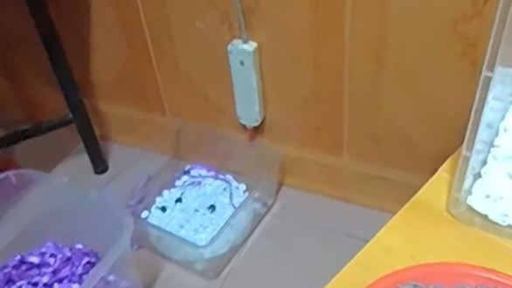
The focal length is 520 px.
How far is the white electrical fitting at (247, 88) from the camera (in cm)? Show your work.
Opposite edges: (240, 39), (251, 127)
True size: about 18.2 cm
Size in the image = sqrt((251 - 240)^2 + (127 - 39)^2) = 89 px
Distance = focal length * true size / size in the image = 520 * 18.2 / 89 = 106.3 cm
